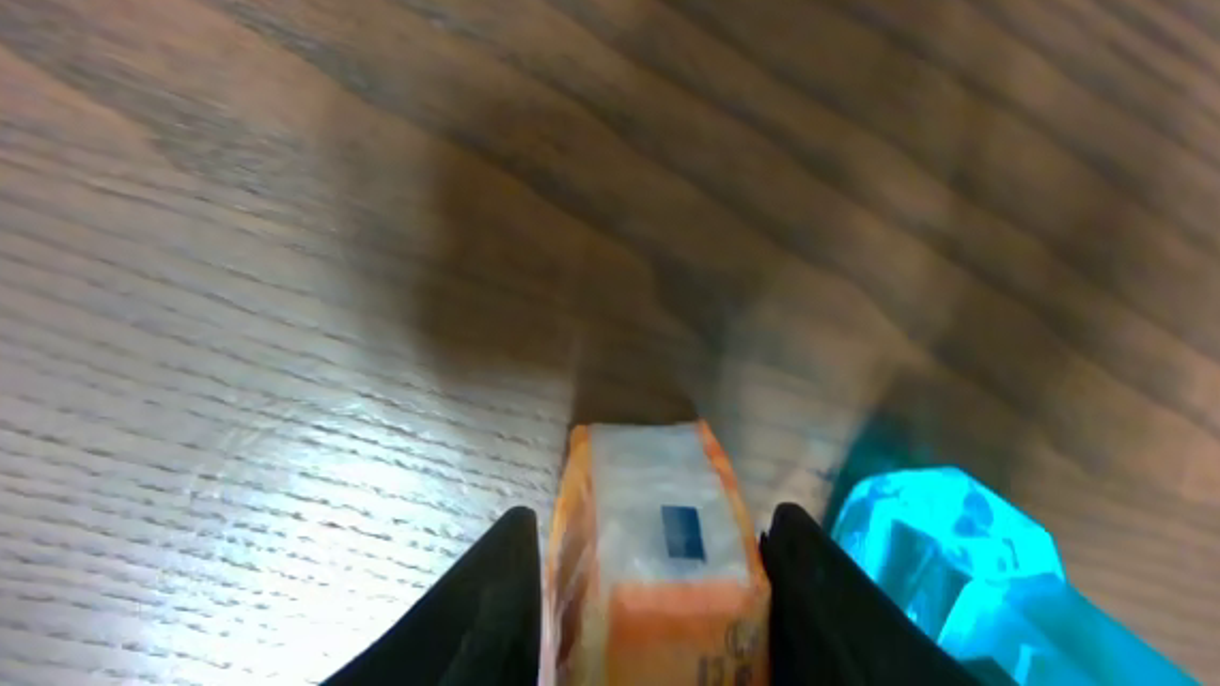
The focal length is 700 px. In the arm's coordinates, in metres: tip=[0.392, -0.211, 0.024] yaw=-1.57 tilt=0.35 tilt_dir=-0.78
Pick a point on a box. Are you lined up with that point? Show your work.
Box: at (667, 556)
Spot straight below the gripper: (633, 548)
Error right in the image: about -0.001 m
Error up in the image: about 0.009 m
Image right, in the arm's axes = (cos(yaw), sin(yaw)) = (cos(-1.57), sin(-1.57)) = (0.001, -1.000)
Image up, in the arm's axes = (-sin(yaw), cos(yaw)) = (1.000, 0.001)
Move = error right * image right + error up * image up = -0.001 * (0.001, -1.000) + 0.009 * (1.000, 0.001) = (0.009, 0.001) m
Target = tip + move = (0.392, -0.211) + (0.009, 0.001) = (0.401, -0.210) m
Distance to move = sqrt(0.009^2 + 0.001^2) = 0.009 m
Lined up (within 0.02 m)? 0.009 < 0.02, so yes
